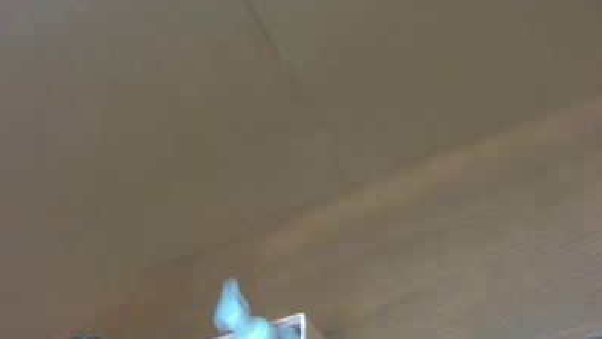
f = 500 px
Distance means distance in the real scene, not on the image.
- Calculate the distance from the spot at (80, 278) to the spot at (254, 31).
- 58 centimetres
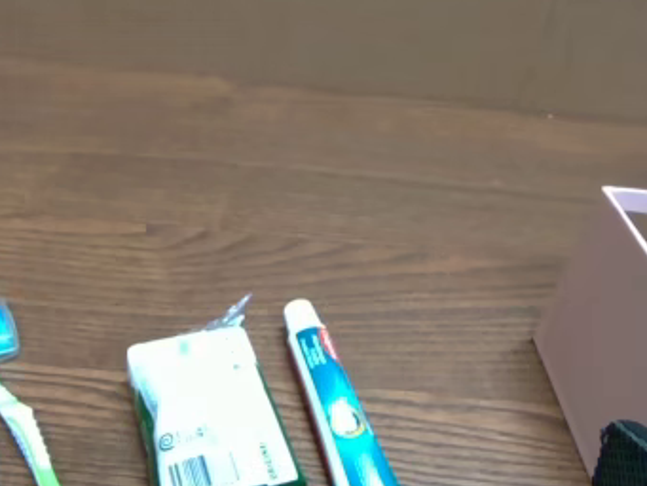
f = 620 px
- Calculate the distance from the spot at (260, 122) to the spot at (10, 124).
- 20 centimetres
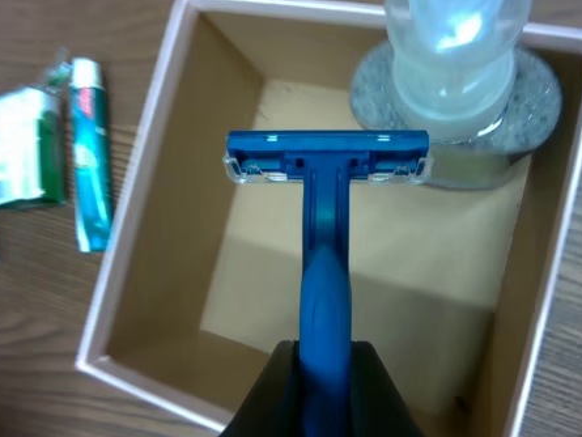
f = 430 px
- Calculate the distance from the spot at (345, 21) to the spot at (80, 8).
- 28 centimetres
